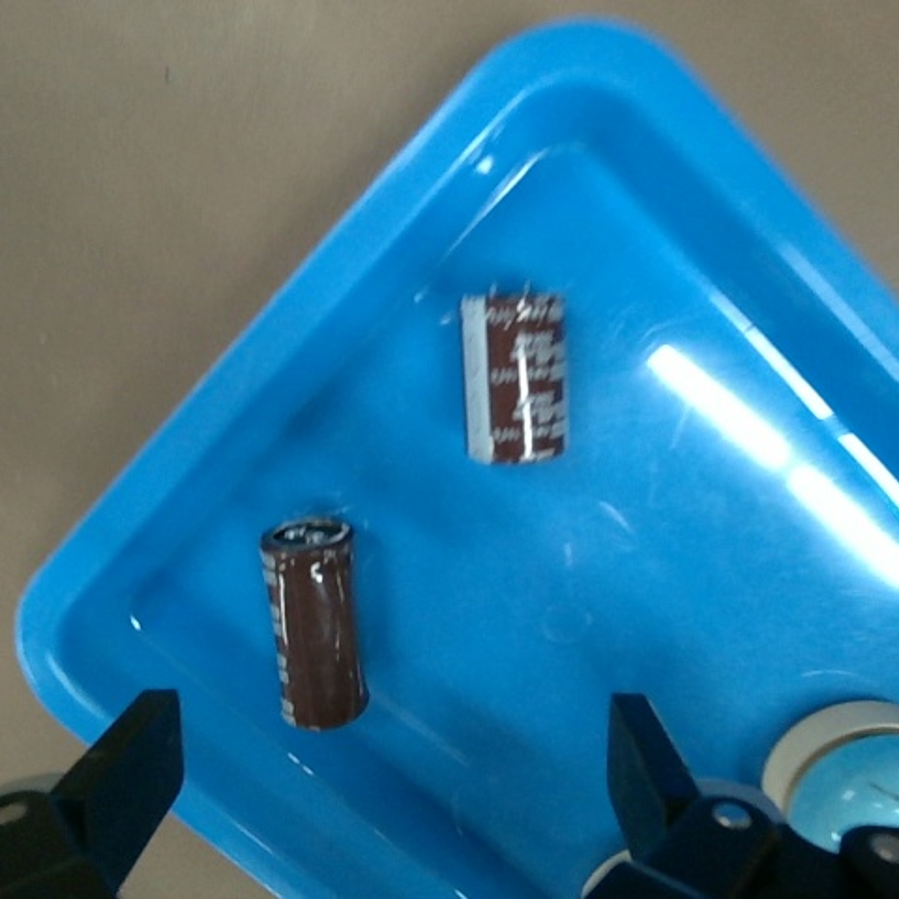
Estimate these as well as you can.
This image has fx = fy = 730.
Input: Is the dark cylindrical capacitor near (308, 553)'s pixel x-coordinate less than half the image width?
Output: yes
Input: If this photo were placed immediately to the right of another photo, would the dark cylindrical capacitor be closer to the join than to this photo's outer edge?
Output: yes
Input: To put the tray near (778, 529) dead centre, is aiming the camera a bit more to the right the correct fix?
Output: yes
